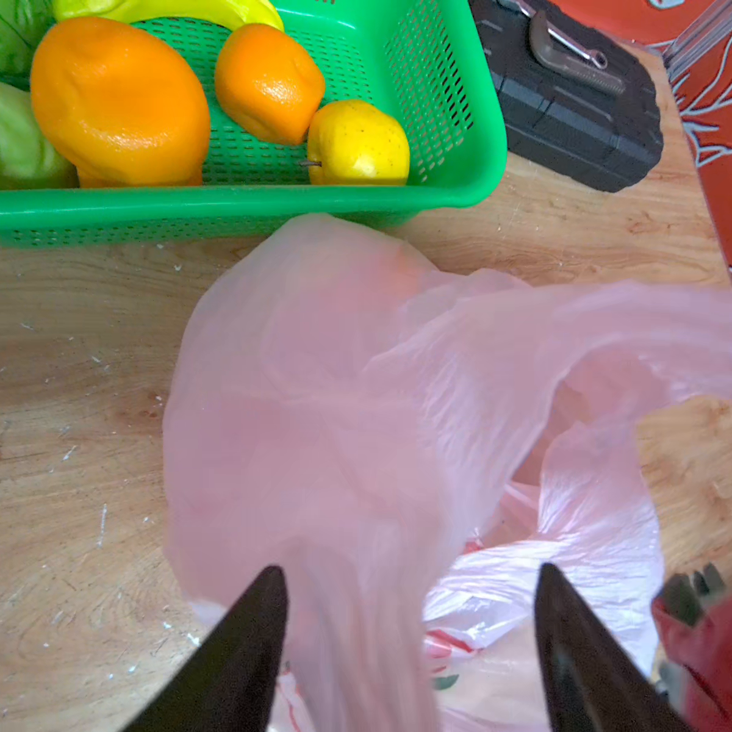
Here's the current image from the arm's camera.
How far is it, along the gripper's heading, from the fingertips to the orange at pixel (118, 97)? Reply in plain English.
Depth-wise, along the approach, the orange at pixel (118, 97) lies in front of the fingers by 16.2 cm.
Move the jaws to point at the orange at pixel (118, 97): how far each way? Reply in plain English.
Pointing the fingers straight at the orange at pixel (118, 97) calls for a shift of 13.3 cm to the left and 10.1 cm up.
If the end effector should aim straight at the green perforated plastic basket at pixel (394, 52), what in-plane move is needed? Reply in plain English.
Lining the jaws up with the green perforated plastic basket requires a translation of 0.5 cm to the left and 14.9 cm up.
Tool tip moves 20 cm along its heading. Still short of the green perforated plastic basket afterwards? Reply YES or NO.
YES
